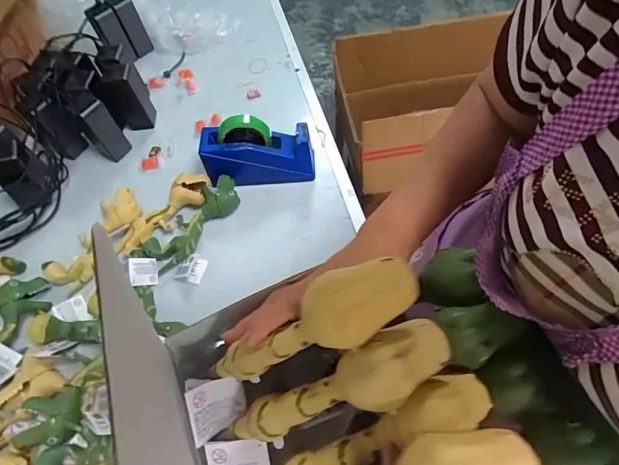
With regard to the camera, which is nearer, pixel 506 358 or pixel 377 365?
pixel 377 365

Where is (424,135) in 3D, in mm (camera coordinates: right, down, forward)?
(254, -213, 806)

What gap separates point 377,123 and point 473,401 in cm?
64.1

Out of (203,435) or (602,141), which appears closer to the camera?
(602,141)

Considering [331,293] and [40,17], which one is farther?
[40,17]

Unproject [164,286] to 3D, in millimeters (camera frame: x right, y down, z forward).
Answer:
(-247, 91, 622)

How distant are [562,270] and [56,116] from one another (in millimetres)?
847

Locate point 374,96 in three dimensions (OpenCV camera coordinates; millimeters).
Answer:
(191, -402, 1083)

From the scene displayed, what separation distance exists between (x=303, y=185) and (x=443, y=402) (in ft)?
1.765

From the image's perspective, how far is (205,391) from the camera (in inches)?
11.64

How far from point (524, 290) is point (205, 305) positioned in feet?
1.658

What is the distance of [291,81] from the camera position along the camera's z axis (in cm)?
91.0

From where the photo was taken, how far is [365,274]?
0.716ft

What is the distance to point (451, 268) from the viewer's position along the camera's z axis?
296mm

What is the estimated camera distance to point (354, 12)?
254.9cm

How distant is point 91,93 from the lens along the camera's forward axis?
0.724 meters

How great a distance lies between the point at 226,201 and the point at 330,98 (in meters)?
1.438

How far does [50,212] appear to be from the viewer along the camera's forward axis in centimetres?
70.8

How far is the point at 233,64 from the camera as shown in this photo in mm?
904

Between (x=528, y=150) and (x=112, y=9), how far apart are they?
3.108 feet

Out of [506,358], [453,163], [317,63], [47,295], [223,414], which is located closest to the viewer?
[506,358]

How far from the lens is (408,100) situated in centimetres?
114.4

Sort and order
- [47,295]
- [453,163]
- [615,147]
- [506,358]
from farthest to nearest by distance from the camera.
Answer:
[47,295], [453,163], [506,358], [615,147]
